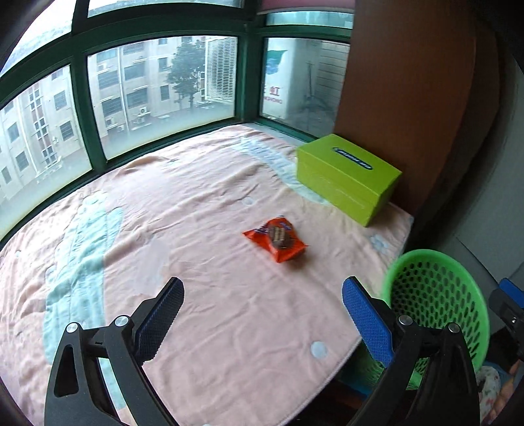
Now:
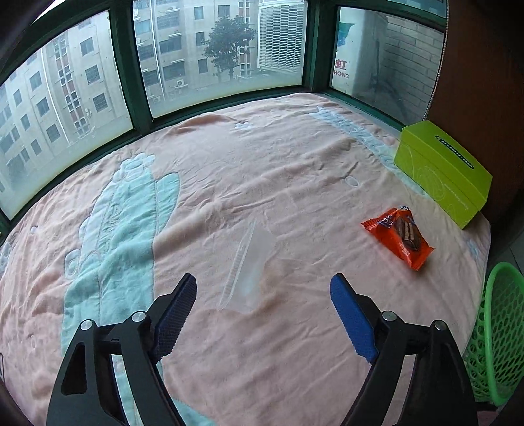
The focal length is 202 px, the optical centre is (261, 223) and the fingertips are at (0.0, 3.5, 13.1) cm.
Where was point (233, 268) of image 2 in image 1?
[150, 270]
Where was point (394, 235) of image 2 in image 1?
[266, 238]
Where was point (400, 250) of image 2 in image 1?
[270, 250]
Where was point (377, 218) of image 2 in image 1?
[258, 227]
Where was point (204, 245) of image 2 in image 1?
[134, 256]
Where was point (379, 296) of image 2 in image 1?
[253, 286]
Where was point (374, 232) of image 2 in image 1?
[253, 238]
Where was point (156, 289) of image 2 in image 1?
[105, 286]
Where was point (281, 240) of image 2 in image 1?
[181, 249]
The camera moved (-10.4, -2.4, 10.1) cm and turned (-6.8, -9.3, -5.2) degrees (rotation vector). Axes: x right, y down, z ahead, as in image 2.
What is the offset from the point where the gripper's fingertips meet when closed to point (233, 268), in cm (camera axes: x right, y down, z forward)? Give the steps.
In image 1: (150, 270)
Lens distortion: too large to triangulate
Estimated depth ≈ 21.3 cm
Right of the camera ≈ -3.0 cm
Down from the camera ≈ 4.9 cm
Offset = (right, down, depth) − fingertips = (-3.0, 4.9, 21.3) − (0.0, 3.5, 13.1) = (-3.0, 1.4, 8.2) cm
Between the fingers? no
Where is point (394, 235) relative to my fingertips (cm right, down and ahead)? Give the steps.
In image 1: (266, 238)
Lens distortion: too large to triangulate
Estimated depth ≈ 20.9 cm
Right of the camera ≈ 16.3 cm
Down from the camera ≈ 1.5 cm
Offset = (right, down, depth) − fingertips = (16.3, 1.5, 20.9) − (0.0, 3.5, 13.1) = (16.3, -2.0, 7.8) cm
Between the fingers? no
